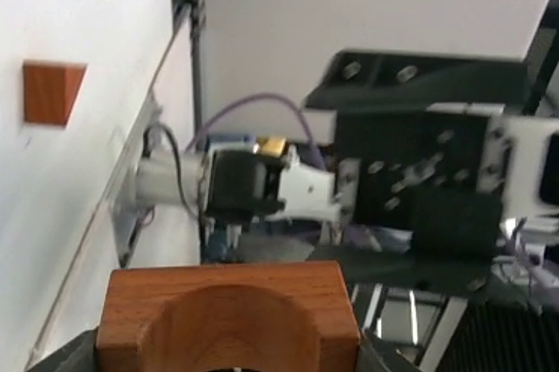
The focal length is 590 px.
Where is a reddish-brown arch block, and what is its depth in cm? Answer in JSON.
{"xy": [178, 323], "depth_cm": 14.8}
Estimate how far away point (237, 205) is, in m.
0.64
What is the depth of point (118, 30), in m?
0.57
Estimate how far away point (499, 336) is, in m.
4.73
